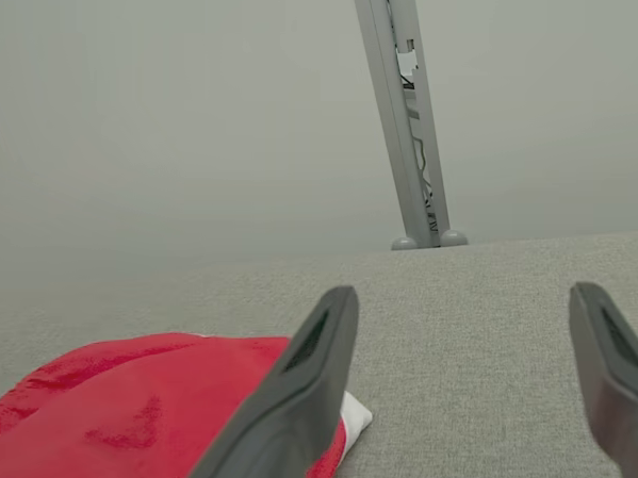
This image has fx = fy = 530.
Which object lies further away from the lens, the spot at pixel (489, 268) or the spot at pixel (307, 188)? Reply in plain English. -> I'd go with the spot at pixel (307, 188).
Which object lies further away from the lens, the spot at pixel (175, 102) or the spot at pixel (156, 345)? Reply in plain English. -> I'd go with the spot at pixel (175, 102).
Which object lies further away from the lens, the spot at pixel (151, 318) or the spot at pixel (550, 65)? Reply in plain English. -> I'd go with the spot at pixel (550, 65).
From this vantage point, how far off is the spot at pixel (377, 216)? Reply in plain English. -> It's about 73.6 centimeters away.
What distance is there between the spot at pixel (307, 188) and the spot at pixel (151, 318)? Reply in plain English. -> Straight line: 35.8 centimeters.
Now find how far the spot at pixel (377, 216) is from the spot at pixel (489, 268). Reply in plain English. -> 36.2 centimeters
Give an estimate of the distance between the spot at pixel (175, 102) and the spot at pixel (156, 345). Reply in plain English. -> About 51.0 centimeters.
